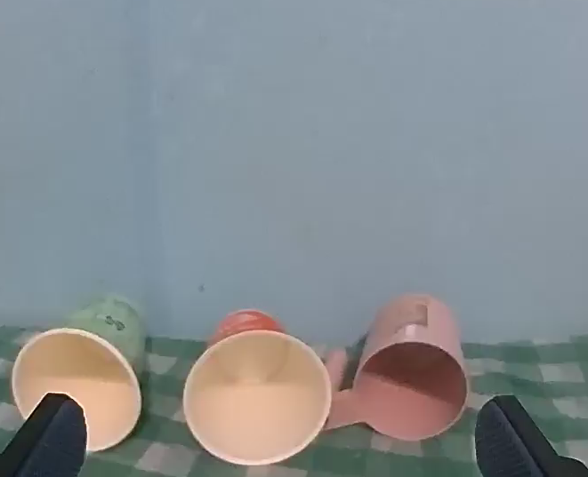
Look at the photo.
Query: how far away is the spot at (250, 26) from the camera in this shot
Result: Approx. 41.9 centimetres
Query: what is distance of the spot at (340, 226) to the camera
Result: Approx. 45.6 centimetres
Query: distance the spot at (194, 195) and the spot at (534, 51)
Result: Approx. 30.9 centimetres
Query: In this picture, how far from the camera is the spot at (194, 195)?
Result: Approx. 46.2 centimetres
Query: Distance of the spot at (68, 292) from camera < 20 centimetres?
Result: Nope
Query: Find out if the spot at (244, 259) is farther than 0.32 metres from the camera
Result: Yep
